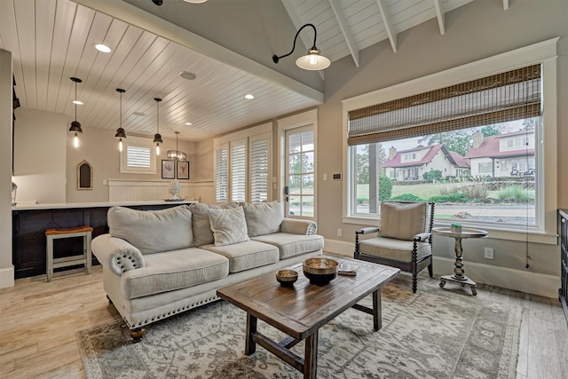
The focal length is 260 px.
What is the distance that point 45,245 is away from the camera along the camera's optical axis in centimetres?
333

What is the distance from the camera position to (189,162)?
7445mm

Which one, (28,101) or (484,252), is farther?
(28,101)

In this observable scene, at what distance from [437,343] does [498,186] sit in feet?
7.00

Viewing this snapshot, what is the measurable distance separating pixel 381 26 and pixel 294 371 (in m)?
4.05

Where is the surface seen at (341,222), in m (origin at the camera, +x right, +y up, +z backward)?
(0.93, -0.53, -4.20)

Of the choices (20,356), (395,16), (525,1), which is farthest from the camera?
(395,16)

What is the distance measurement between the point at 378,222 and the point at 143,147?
19.2ft

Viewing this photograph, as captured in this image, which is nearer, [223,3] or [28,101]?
[223,3]

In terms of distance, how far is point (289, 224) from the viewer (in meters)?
3.59

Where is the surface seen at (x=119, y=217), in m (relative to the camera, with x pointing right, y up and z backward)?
(-1.49, -0.26, -2.35)

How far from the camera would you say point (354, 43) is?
381 cm

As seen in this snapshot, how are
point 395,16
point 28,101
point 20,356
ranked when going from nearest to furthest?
point 20,356, point 395,16, point 28,101

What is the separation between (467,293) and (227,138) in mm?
5308

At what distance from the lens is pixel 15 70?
3129mm

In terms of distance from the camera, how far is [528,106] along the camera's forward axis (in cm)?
264

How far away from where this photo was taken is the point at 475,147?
3141 millimetres

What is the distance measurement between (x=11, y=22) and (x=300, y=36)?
3264 millimetres

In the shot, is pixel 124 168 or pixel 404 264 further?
pixel 124 168

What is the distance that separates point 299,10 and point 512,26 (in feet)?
8.37

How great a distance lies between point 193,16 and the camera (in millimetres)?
2693

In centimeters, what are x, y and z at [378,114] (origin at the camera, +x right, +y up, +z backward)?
(137, 110, -377)

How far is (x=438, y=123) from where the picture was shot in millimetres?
3221
